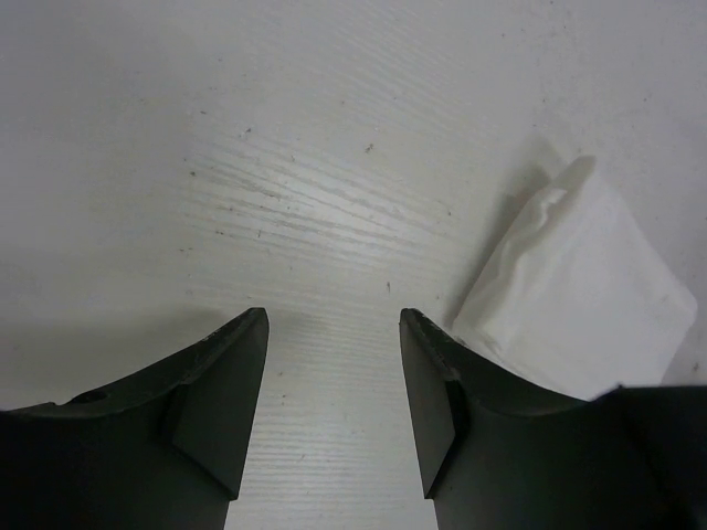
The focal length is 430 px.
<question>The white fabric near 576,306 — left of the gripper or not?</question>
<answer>No.</answer>
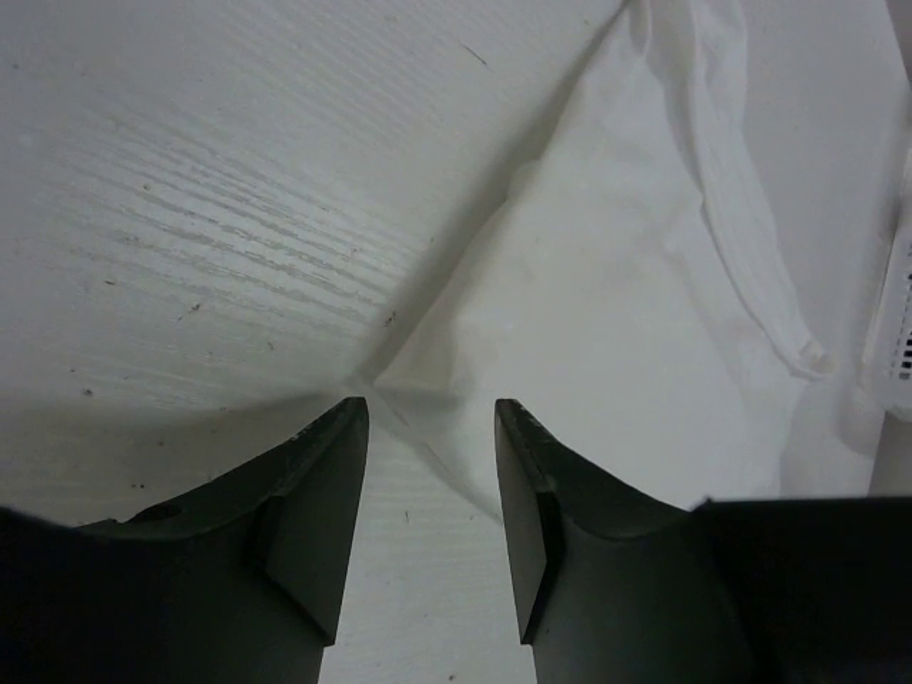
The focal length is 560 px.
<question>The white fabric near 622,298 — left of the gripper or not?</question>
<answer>No.</answer>
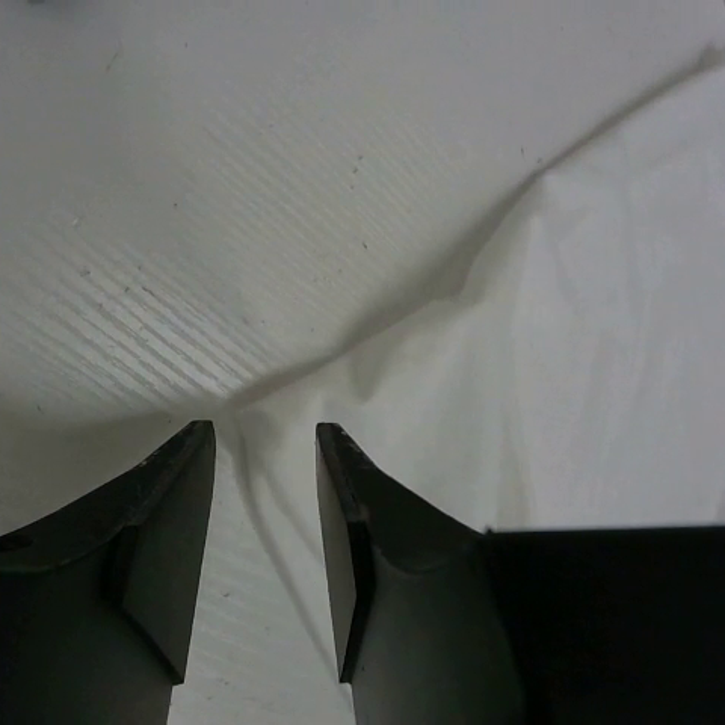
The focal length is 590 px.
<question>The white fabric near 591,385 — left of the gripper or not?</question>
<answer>No.</answer>
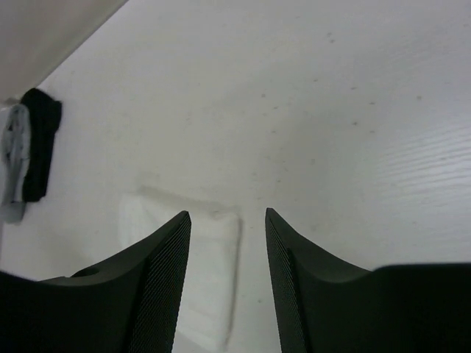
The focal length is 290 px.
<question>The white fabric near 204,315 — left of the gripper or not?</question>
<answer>Yes.</answer>
